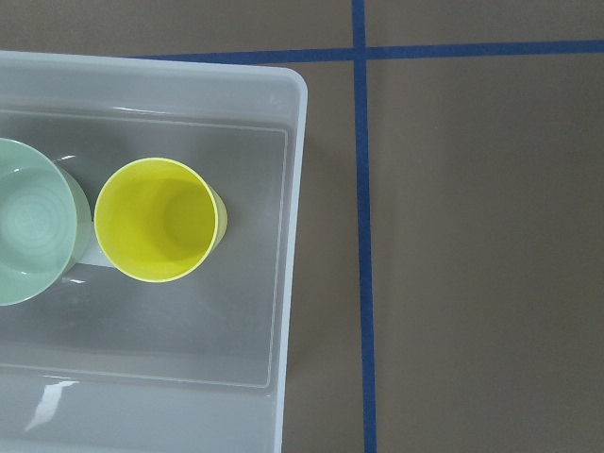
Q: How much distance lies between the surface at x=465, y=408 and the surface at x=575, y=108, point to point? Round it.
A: 10 inches
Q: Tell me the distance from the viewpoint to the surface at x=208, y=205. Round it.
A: 14 inches
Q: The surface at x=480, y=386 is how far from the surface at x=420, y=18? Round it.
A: 12 inches
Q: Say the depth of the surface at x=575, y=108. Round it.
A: 14 inches
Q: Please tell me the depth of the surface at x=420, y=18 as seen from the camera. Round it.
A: 14 inches
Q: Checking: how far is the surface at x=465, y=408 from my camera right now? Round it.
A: 14 inches
